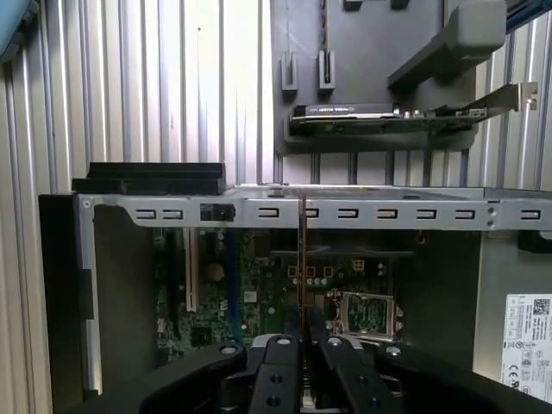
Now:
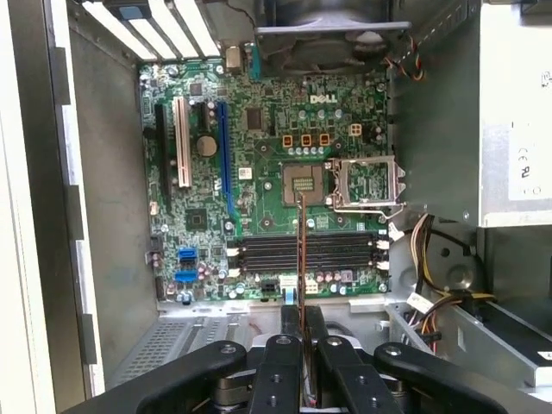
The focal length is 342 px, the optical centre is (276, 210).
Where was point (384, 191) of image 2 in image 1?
[382, 319]
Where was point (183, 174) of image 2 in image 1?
[191, 300]
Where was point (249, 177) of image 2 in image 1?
[254, 300]
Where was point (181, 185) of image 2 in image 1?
[188, 309]
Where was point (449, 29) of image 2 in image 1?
hidden
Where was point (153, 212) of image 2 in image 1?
[159, 329]
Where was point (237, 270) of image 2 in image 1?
hidden
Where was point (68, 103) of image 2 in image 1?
[91, 317]
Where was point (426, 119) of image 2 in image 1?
[426, 285]
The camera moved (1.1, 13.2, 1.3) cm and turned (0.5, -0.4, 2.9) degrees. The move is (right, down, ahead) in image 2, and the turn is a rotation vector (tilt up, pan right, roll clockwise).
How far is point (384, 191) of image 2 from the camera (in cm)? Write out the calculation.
In image 1: (382, 319)
Lens distortion: small
Without the rotation = (382, 319) rotated by (-0.5, 0.4, -2.9) degrees = (390, 317)
Shift in y = 317 - 191 = 126 px
Pixels from centre = 317 - 210 = 107 px
Depth = (focal length * move down - pixels from centre * move ahead) / shift = (342 * 13.2 - 107 * 1.3) / 126 = (4514.4 - 139.1) / 126 = 4375.3 / 126 = 34.7 cm
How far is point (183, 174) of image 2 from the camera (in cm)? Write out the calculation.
In image 1: (191, 300)
Lens distortion: small
Without the rotation = (191, 300) rotated by (-0.5, 0.4, -2.9) degrees = (198, 307)
Shift in y = 307 - 174 = 133 px
Pixels from centre = 307 - 210 = 97 px
Depth = (focal length * move down - pixels from centre * move ahead) / shift = (342 * 13.2 - 97 * 1.3) / 133 = (4514.4 - 126.1) / 133 = 4388.3 / 133 = 33.0 cm
